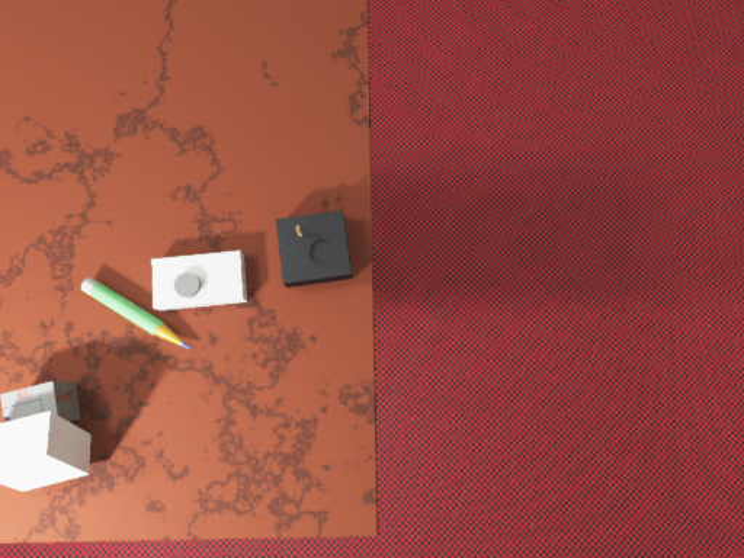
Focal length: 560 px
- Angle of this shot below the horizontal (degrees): 80 degrees
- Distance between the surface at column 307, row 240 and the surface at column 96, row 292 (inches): 9.9 in
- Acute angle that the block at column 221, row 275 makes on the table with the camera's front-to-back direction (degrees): 86 degrees
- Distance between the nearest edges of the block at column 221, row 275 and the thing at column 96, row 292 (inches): 0.3 in
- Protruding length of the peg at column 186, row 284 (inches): 0.3 in
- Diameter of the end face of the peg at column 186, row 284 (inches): 1.1 in
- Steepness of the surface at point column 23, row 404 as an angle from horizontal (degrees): 0 degrees
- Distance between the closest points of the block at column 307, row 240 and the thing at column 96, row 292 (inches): 5.1 in
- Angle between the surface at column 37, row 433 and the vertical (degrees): 67 degrees
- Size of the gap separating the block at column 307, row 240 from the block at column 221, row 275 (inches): 1.8 in
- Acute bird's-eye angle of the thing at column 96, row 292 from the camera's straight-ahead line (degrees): 58 degrees
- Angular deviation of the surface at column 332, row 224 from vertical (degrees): 90 degrees
